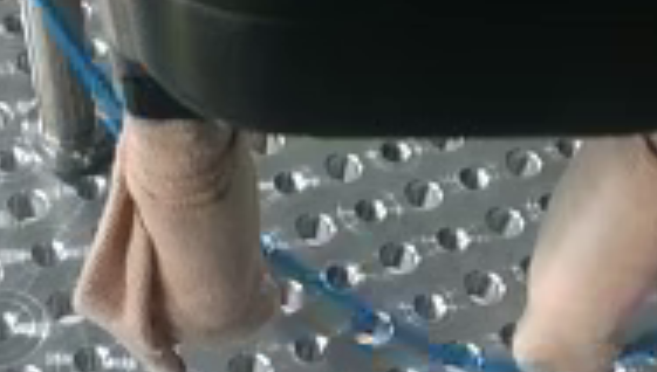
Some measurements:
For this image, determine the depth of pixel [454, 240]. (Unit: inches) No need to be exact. 10 inches
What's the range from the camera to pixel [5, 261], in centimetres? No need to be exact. 23 centimetres
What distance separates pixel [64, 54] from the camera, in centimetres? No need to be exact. 22 centimetres
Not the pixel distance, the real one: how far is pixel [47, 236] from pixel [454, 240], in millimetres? 91 millimetres
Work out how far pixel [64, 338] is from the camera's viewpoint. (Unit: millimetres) 217 millimetres
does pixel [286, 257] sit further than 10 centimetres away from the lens Yes
